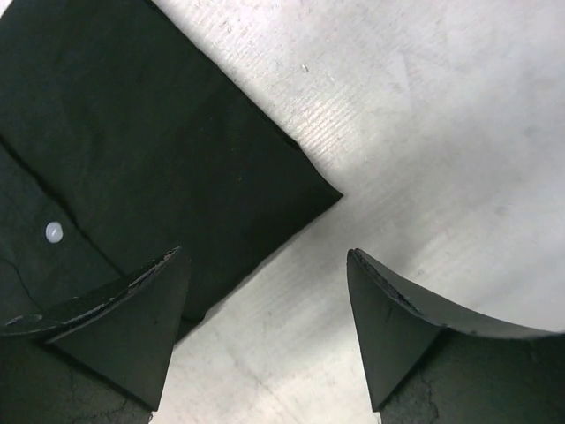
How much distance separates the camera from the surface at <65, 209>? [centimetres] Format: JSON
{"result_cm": 21.3}

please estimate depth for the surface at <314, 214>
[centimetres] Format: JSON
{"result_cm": 20.3}

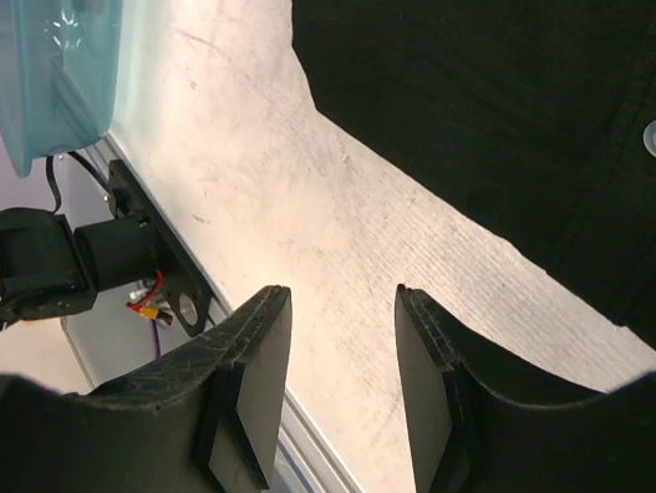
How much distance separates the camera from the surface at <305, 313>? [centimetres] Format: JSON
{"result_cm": 31.4}

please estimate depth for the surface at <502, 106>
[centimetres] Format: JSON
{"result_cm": 16.4}

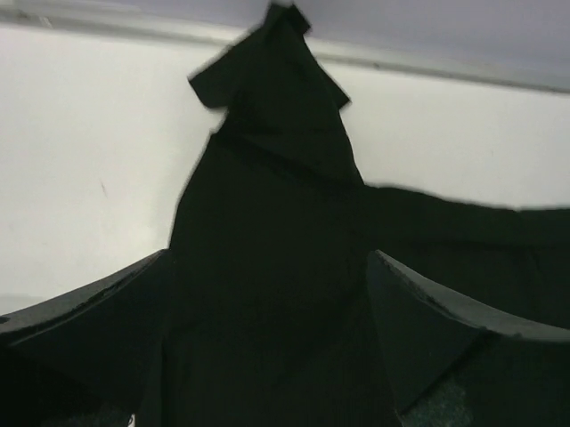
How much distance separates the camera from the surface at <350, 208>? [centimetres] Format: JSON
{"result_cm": 39.3}

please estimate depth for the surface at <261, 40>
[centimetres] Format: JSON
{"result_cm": 38.1}

